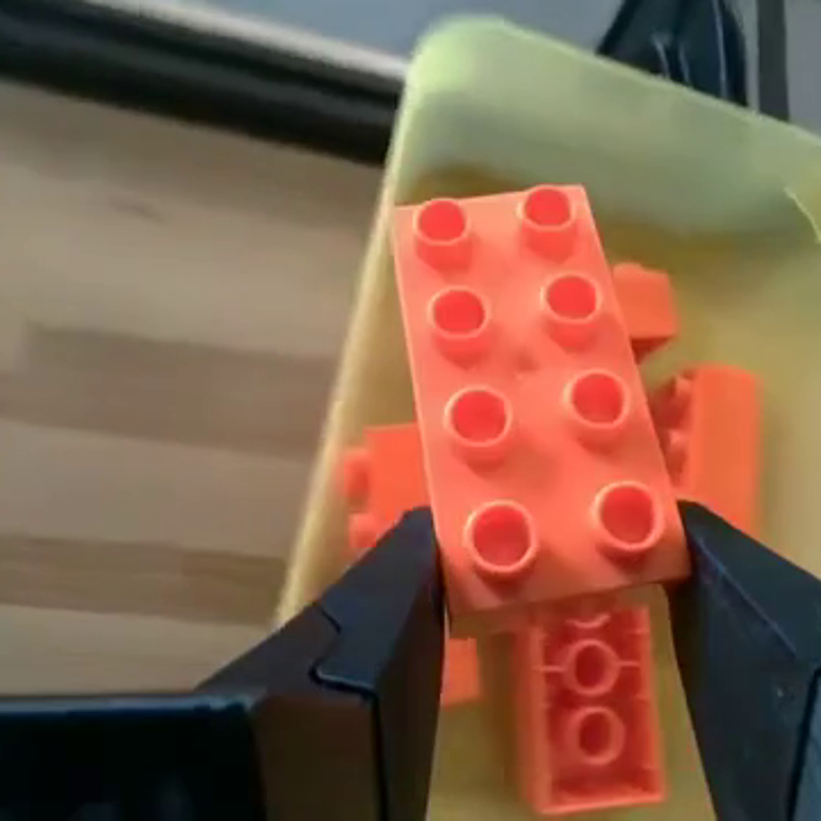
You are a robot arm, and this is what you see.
**After a horizontal flip of the picture, which one should I tell a viewer is the leftmost, the orange block at (550,493) or the orange-red block at (708,402)?**
the orange-red block

**Exchanging the orange-red block at (708,402) with the orange block at (550,493), does the orange-red block at (708,402) travel toward the image's right or left side?**
left

